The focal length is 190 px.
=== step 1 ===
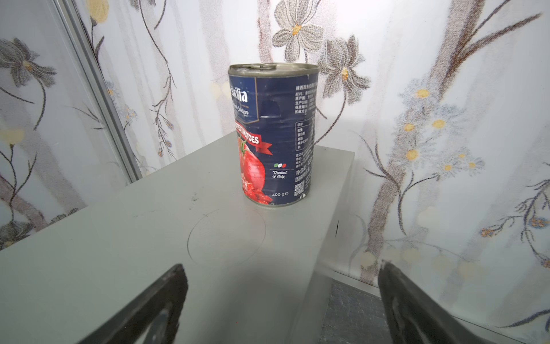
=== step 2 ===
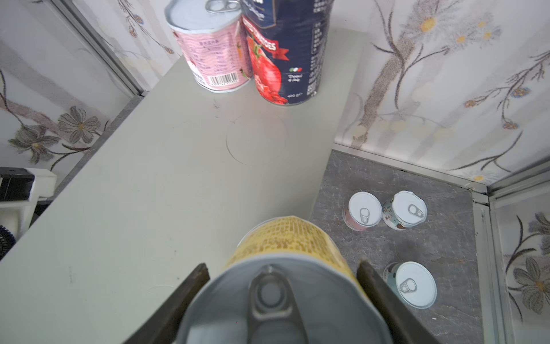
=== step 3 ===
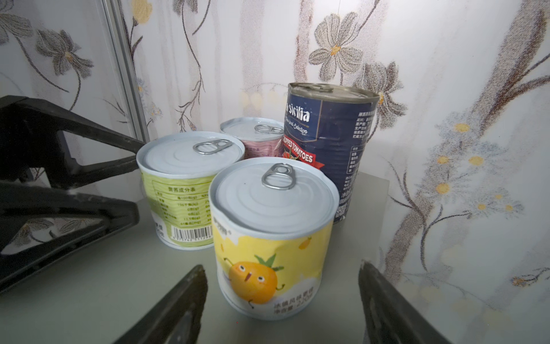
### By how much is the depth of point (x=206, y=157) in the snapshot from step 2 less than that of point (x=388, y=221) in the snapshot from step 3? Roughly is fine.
22 centimeters

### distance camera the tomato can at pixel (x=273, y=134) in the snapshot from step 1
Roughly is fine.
15 centimeters

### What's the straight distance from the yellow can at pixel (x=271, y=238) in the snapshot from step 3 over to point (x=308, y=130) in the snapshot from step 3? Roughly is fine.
8 centimeters

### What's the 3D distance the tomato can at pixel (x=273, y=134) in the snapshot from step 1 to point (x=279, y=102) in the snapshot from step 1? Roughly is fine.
2 centimeters

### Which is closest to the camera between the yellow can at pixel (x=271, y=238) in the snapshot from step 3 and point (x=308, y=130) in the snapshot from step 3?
the yellow can at pixel (x=271, y=238) in the snapshot from step 3

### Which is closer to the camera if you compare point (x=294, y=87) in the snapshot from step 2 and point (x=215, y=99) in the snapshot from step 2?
point (x=294, y=87) in the snapshot from step 2

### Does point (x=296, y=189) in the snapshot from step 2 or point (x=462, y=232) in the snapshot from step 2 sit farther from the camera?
point (x=462, y=232) in the snapshot from step 2

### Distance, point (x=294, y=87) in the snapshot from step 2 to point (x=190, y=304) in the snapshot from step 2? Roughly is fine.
17 centimeters

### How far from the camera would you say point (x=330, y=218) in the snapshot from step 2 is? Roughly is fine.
50 centimeters

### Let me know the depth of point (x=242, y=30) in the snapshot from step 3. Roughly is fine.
40 centimeters

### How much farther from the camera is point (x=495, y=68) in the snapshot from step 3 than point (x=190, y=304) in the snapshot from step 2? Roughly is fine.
19 centimeters

